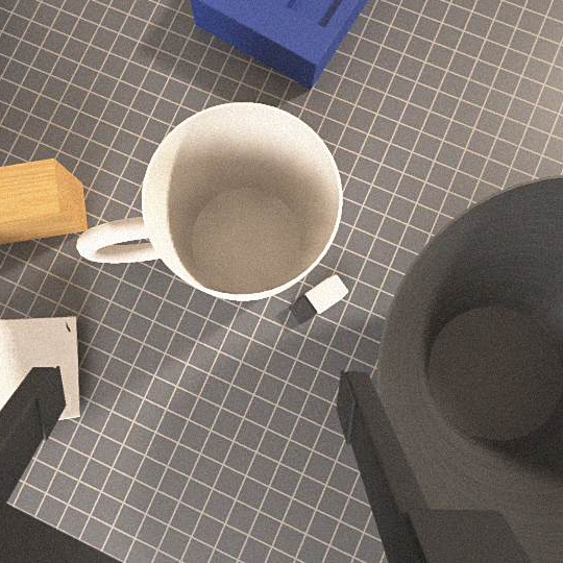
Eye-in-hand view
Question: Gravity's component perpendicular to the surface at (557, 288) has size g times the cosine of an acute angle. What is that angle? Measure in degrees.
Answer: 54

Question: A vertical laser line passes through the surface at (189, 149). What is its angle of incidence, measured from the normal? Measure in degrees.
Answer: 87

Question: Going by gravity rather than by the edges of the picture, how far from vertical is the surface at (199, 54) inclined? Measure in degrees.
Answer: 90

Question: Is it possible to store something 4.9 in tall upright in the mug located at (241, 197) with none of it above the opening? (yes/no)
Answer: No

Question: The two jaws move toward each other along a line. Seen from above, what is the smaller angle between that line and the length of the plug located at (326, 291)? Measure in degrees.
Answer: 35

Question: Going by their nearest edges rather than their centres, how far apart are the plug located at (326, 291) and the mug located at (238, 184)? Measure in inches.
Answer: 0.5

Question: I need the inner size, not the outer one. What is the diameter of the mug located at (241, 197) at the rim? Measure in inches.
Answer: 3.2

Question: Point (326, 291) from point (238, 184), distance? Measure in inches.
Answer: 3.2

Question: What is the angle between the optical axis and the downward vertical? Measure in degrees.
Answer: 7

